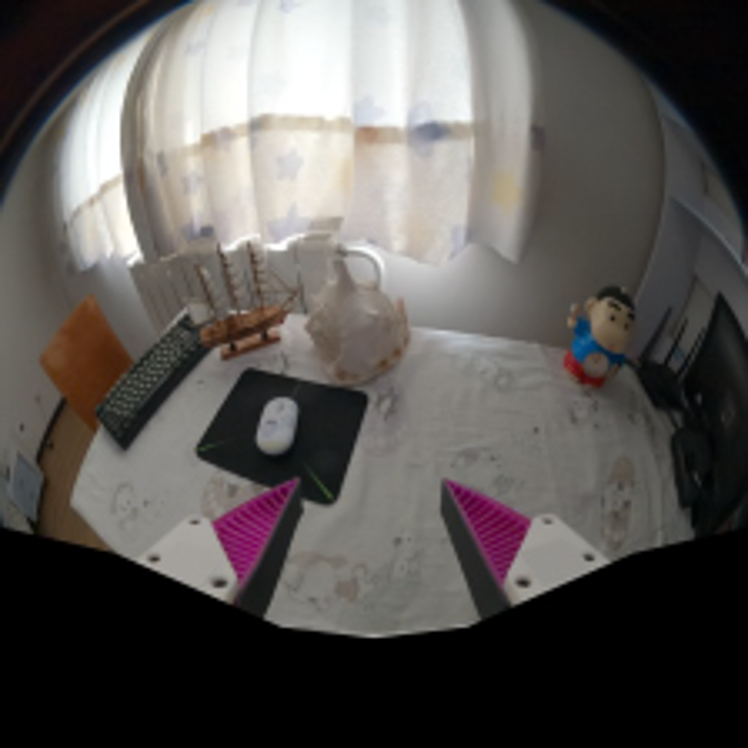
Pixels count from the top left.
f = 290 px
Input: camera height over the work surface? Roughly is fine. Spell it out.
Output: Sixteen inches
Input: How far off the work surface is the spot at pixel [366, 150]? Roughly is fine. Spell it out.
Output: Fourteen inches
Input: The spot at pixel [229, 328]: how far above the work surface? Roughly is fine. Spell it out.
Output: Three inches
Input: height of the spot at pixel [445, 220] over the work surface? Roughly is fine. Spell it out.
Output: Eight inches
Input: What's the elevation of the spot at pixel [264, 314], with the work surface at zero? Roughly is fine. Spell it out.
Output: Three inches
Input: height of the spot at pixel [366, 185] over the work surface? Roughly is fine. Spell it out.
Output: Ten inches
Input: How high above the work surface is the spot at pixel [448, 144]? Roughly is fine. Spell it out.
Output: Fifteen inches
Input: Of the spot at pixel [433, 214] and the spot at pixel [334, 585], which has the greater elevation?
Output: The spot at pixel [433, 214]
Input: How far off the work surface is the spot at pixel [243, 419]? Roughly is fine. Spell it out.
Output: Zero inches
